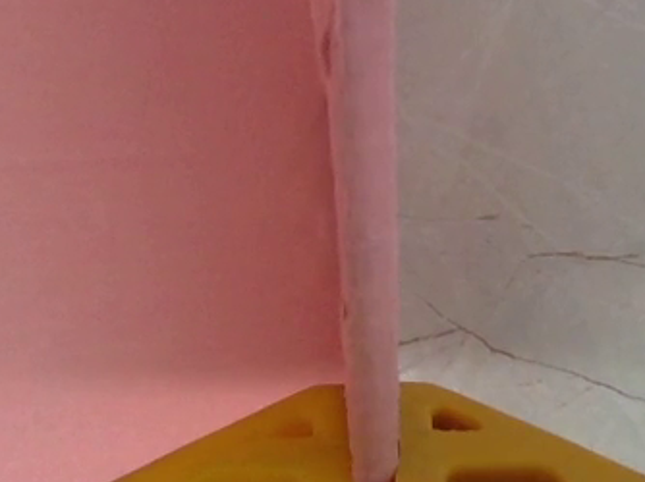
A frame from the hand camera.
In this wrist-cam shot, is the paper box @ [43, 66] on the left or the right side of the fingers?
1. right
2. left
2
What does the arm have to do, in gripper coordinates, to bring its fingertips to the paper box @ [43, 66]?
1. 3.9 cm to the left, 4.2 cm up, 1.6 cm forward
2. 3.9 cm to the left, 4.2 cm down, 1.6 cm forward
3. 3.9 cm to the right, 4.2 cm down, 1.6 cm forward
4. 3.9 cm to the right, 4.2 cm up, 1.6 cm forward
1
